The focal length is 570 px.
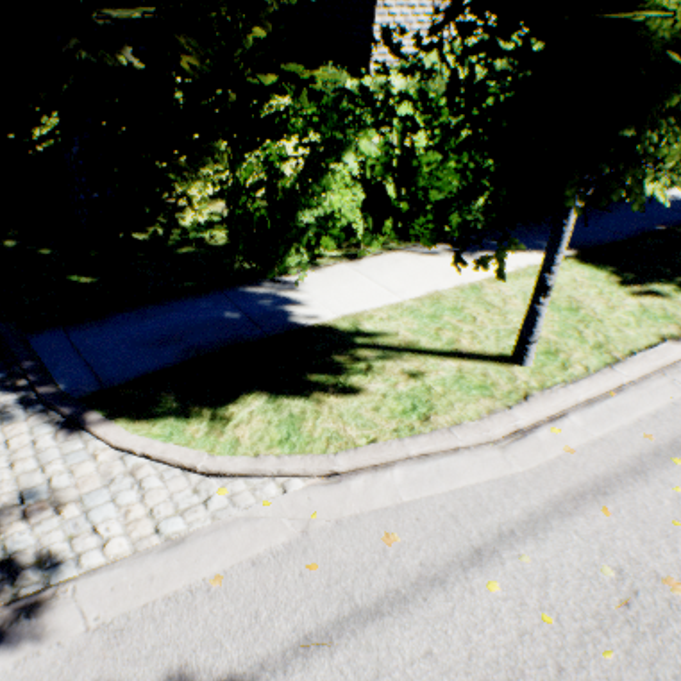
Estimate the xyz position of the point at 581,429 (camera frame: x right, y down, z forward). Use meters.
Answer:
(1.94, 0.76, 4.85)

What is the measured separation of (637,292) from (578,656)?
4947 millimetres

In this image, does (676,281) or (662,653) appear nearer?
(662,653)

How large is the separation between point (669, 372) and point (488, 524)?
2975mm

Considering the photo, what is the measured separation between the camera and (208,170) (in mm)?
8815

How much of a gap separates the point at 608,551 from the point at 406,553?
51.4 inches

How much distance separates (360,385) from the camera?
4947 mm

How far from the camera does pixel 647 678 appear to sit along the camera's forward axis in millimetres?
3006

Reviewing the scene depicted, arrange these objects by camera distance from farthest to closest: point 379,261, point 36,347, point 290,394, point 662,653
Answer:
point 379,261
point 36,347
point 290,394
point 662,653

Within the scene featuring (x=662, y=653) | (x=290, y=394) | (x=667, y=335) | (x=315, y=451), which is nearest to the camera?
(x=662, y=653)

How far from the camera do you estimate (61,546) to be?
328cm

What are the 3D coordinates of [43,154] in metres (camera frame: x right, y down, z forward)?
(-4.86, -2.98, 9.14)

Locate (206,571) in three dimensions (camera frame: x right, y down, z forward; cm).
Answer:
(-81, 140, 326)

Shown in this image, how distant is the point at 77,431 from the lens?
164 inches

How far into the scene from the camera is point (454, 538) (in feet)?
12.1

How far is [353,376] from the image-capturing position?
506 cm

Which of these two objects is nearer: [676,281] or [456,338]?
[456,338]

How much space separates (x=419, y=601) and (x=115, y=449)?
2378 mm

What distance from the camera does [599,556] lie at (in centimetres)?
369

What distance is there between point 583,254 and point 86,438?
6.53 metres

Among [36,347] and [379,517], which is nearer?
[379,517]

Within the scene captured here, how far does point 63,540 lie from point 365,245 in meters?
5.00

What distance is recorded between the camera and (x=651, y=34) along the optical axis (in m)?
3.18
